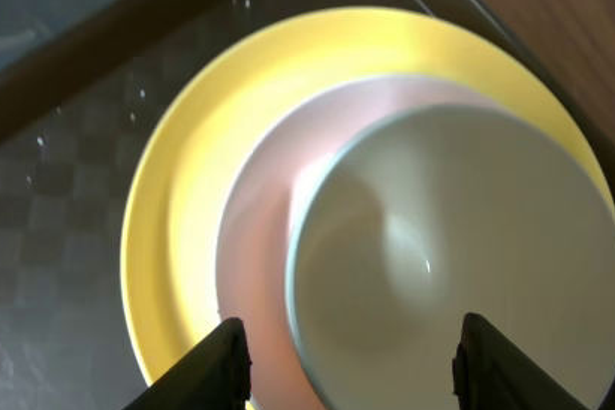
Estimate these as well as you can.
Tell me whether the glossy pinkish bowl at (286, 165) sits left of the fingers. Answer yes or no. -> yes
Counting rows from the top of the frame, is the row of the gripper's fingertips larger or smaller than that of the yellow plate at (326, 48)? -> larger
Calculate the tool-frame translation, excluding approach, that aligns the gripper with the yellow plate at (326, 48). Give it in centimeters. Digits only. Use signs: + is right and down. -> [-0.8, -3.8]
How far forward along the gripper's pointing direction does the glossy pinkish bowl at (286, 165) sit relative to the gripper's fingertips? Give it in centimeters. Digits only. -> 7.1
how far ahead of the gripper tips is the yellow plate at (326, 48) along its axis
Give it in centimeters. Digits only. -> 12.6
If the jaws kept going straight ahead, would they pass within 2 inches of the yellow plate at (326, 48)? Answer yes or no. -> yes
